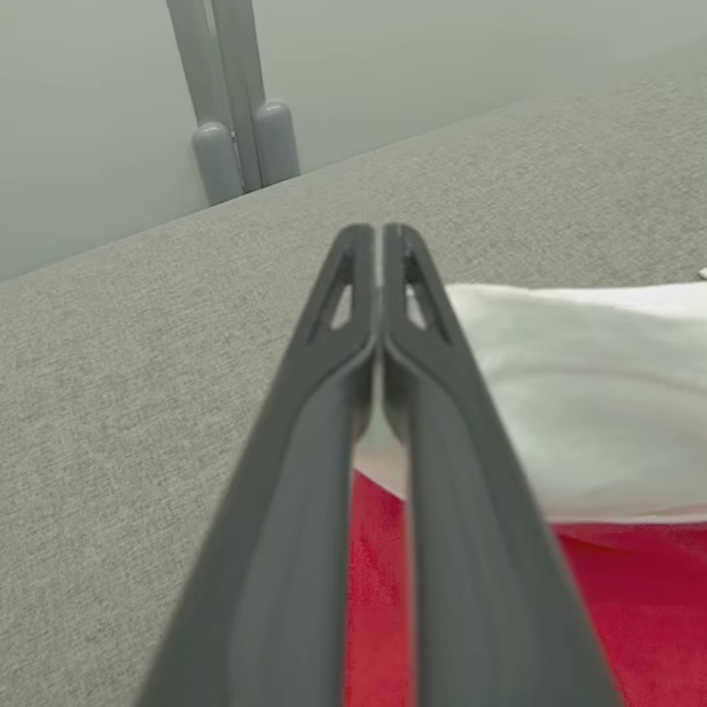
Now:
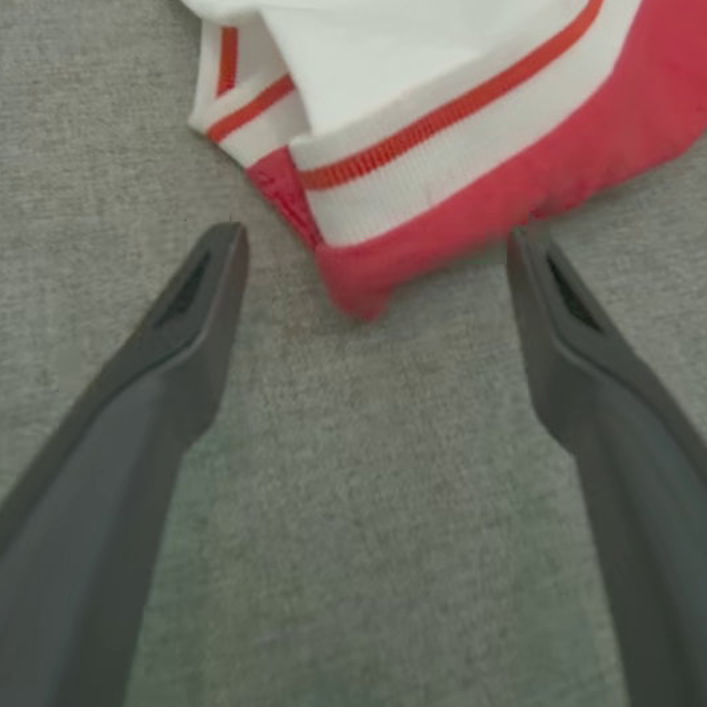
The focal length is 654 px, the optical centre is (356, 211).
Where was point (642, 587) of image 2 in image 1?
on the gripper
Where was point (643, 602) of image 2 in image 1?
on the gripper
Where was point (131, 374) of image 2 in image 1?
on the gripper
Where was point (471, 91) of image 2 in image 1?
out of view
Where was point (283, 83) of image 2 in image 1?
out of view
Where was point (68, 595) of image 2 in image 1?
on the gripper
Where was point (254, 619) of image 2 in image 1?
out of view
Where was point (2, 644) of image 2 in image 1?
on the gripper
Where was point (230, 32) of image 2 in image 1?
out of view
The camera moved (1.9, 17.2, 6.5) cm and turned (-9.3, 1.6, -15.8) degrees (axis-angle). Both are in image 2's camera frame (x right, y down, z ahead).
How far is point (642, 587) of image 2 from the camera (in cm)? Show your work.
Same point in image 1: it moves with the camera, so can't triangulate
Depth ≈ 6.2 cm
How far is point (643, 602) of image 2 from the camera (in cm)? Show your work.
Same point in image 1: it moves with the camera, so can't triangulate
Depth ≈ 6.2 cm
